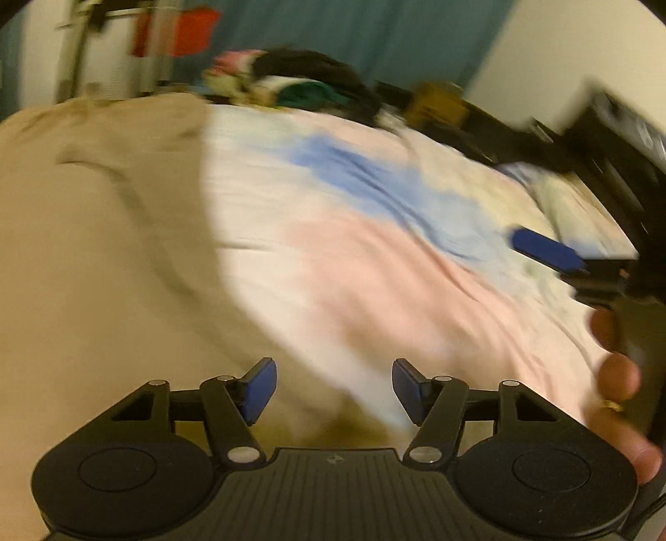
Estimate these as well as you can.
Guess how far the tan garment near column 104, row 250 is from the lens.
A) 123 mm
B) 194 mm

B

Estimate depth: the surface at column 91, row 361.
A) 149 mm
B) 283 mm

A

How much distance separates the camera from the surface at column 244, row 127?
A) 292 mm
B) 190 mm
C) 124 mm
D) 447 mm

D

